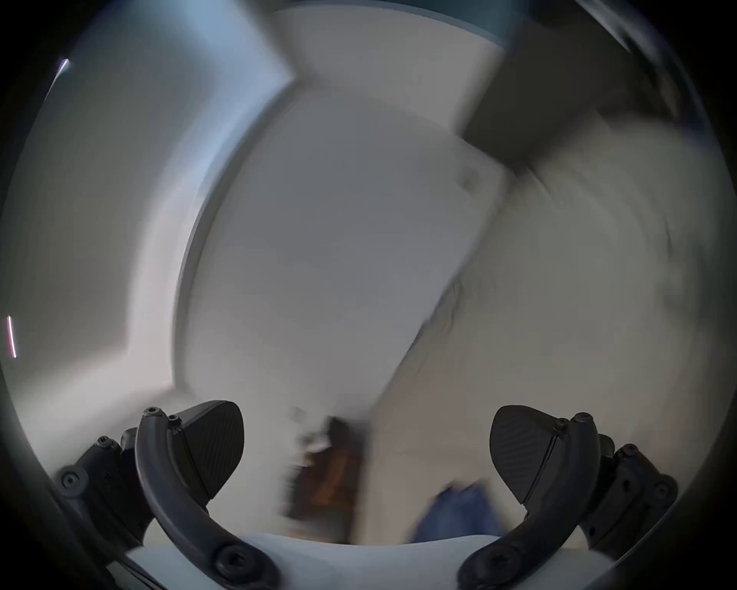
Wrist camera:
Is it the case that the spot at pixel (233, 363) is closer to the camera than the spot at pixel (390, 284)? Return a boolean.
false
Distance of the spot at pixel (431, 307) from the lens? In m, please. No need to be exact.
The depth of the spot at pixel (431, 307) is 1.4 metres.
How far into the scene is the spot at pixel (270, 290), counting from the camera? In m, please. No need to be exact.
In camera coordinates, the spot at pixel (270, 290) has a depth of 1.5 metres.
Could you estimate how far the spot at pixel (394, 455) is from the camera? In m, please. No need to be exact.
The spot at pixel (394, 455) appears at a camera distance of 0.8 metres.
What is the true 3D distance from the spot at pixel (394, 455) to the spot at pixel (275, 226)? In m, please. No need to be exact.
distance from the spot at pixel (394, 455) to the spot at pixel (275, 226) is roughly 1.6 metres
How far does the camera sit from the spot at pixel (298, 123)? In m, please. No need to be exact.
Looking through the camera, the spot at pixel (298, 123) is about 1.3 metres away.
